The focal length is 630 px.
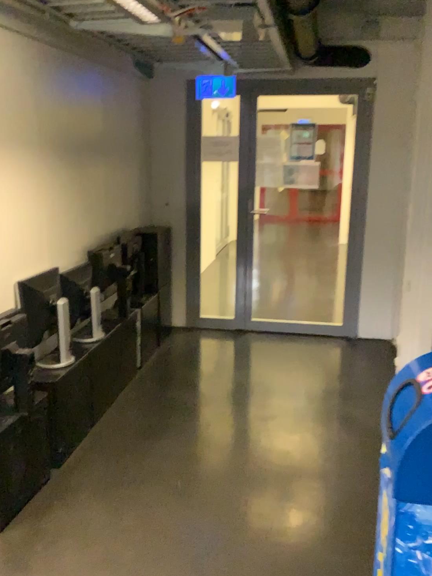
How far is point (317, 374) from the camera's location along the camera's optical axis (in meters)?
4.48

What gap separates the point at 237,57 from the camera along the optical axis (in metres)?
4.03

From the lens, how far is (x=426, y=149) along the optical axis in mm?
3645

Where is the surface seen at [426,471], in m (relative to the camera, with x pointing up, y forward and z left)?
(-0.38, 1.33, -0.44)

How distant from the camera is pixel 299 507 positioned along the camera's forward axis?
285cm

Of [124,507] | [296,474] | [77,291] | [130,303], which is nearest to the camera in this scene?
[124,507]

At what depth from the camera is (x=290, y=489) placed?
9.80 ft

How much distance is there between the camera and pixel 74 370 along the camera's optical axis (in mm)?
3409

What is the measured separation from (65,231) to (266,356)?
1.97 metres

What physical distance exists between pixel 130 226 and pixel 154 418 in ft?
5.66

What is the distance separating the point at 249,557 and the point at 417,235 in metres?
2.15

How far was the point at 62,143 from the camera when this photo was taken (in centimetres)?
351

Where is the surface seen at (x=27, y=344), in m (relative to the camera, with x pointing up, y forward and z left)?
(-0.28, 3.08, 0.92)

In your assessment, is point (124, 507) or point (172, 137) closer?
point (124, 507)

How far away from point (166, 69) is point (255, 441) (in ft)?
9.16

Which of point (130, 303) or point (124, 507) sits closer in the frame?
point (124, 507)

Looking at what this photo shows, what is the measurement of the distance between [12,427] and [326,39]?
127 inches

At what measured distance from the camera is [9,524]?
104 inches

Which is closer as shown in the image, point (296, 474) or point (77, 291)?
point (296, 474)

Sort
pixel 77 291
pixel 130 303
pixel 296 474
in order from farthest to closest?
pixel 130 303
pixel 77 291
pixel 296 474

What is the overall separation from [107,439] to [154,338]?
1.58m

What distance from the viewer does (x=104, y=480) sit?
119 inches

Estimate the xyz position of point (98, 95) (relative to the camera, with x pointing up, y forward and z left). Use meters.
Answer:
(1.23, 4.03, 0.75)
